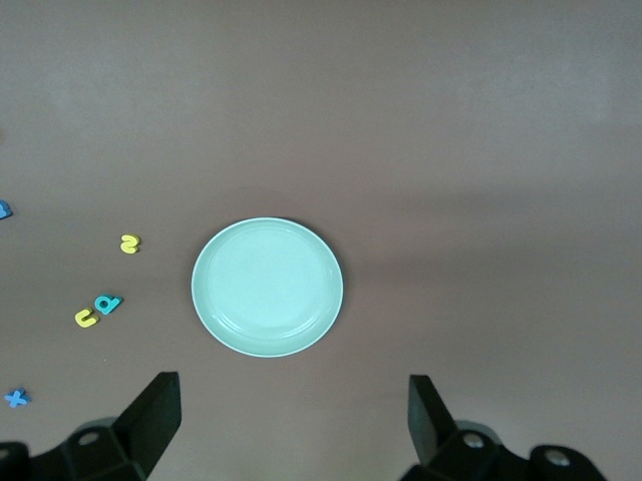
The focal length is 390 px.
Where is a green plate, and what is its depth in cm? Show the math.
Location: (266, 287)
Opposite edges: (191, 287), (343, 287)
Size in the image = 343 − 191 = 152 px
Physical size ≈ 19.9 cm
Distance = focal length × physical size / size in the image = 390 × 19.9 / 152 = 51.1 cm
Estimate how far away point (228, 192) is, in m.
0.50
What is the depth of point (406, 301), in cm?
55.1
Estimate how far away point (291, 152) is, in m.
0.49
